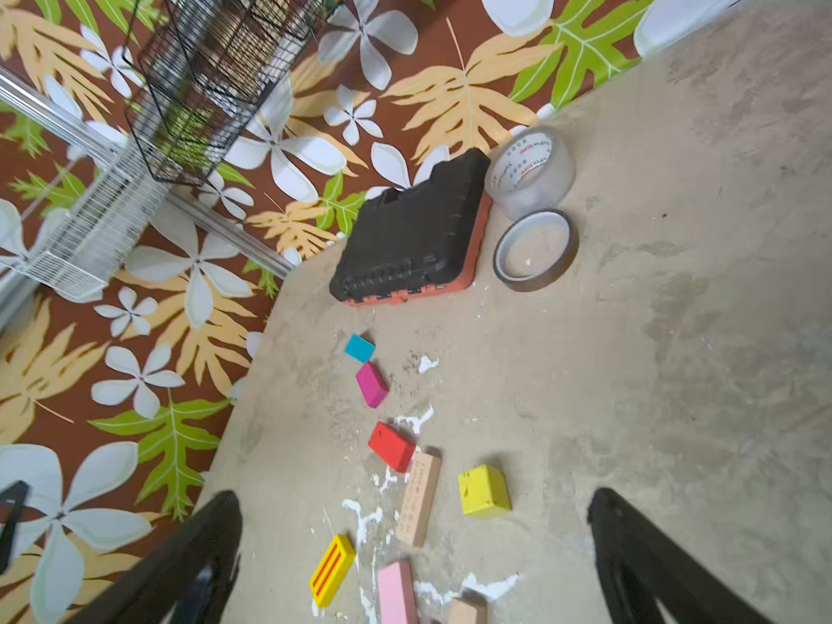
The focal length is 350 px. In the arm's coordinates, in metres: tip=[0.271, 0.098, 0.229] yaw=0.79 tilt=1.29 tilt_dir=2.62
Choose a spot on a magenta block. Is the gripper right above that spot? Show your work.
Magenta block: at (369, 380)
Spot straight below the gripper: (640, 583)
Offset right in the picture ≈ -0.240 m
Offset up in the picture ≈ 0.221 m
Picture right, in the arm's axes = (cos(yaw), sin(yaw)) = (cos(0.79), sin(0.79)) = (0.704, 0.710)
Picture up, in the arm's axes = (-sin(yaw), cos(yaw)) = (-0.710, 0.704)
Move = offset right × picture right + offset up × picture up = -0.240 × (0.704, 0.710) + 0.221 × (-0.710, 0.704) = (-0.326, -0.015) m
New position = tip + move = (0.271, 0.098) + (-0.326, -0.015) = (-0.055, 0.083) m
Distance to move = √((-0.326)² + (-0.015)²) = 0.326 m
Lined up (within 0.02 m)? 0.326 ≥ 0.02, so no
